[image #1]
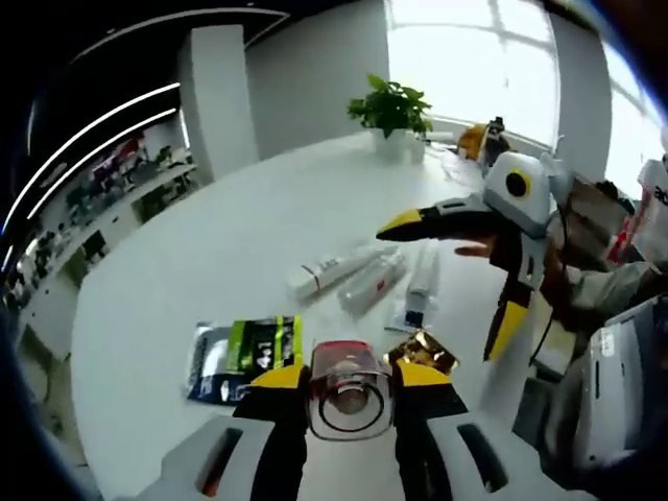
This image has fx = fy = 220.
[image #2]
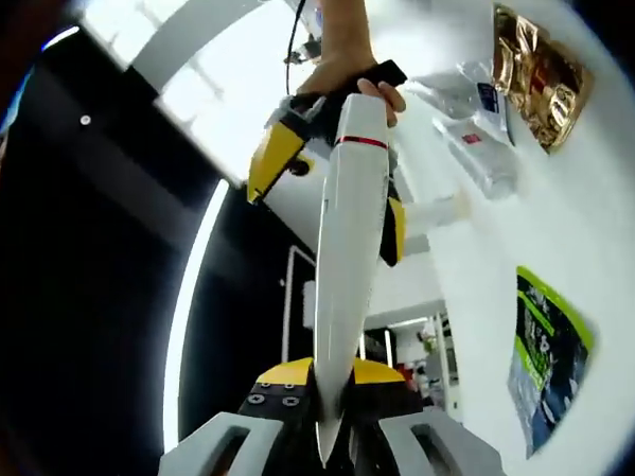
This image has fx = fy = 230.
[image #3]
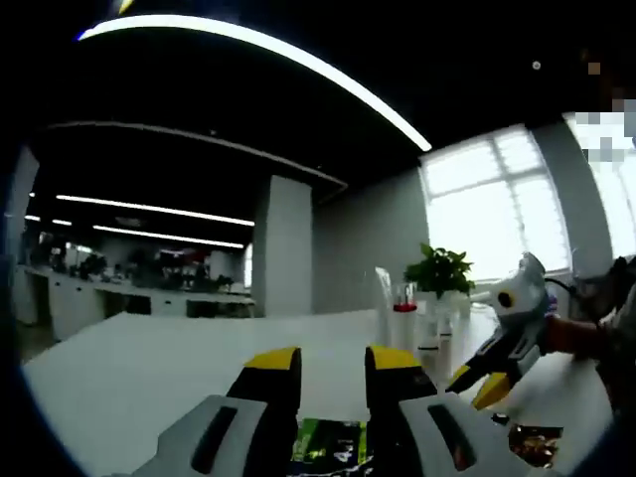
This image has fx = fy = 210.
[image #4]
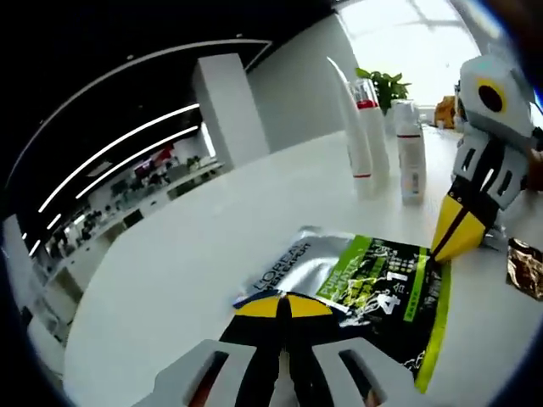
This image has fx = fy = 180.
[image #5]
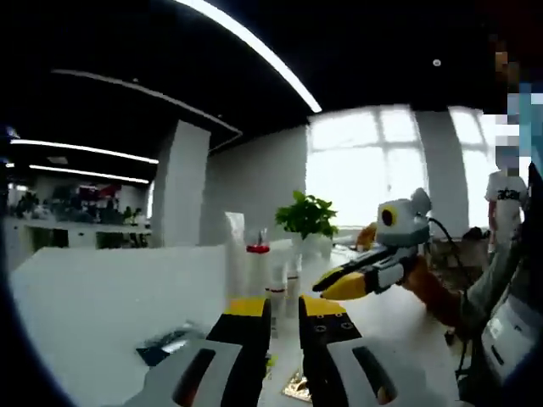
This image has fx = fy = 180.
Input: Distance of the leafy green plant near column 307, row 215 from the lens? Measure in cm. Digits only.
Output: 99
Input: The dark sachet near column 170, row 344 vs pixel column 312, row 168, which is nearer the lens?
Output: dark sachet near column 170, row 344
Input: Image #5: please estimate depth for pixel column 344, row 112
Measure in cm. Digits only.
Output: 246
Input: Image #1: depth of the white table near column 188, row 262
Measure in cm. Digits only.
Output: 39
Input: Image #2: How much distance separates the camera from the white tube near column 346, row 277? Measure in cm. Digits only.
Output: 8
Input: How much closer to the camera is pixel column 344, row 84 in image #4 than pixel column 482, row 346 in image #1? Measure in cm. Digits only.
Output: 6
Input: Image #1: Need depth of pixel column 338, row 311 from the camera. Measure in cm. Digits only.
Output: 28
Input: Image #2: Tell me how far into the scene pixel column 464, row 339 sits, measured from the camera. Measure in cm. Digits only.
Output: 49
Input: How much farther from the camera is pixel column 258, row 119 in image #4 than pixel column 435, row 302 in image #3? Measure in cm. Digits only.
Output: 187
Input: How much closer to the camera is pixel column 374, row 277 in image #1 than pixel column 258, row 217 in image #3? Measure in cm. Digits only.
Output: 300
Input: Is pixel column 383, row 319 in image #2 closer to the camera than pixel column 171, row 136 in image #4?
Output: Yes.
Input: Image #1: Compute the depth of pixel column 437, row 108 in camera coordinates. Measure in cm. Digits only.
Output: 175
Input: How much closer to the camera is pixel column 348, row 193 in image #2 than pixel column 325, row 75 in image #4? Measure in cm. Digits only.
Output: 201
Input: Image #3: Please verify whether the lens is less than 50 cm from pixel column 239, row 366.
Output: Yes.
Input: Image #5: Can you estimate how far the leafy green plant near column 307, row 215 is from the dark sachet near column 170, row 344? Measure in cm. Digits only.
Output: 90
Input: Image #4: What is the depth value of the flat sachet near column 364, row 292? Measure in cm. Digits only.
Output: 10
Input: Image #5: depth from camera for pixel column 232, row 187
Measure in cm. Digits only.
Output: 352
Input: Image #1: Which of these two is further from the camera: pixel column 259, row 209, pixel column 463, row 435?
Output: pixel column 259, row 209
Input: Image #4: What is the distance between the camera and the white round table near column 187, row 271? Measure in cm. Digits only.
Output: 20
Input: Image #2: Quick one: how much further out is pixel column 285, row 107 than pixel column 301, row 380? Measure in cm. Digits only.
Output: 6
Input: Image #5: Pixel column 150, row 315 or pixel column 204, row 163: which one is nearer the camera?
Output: pixel column 150, row 315
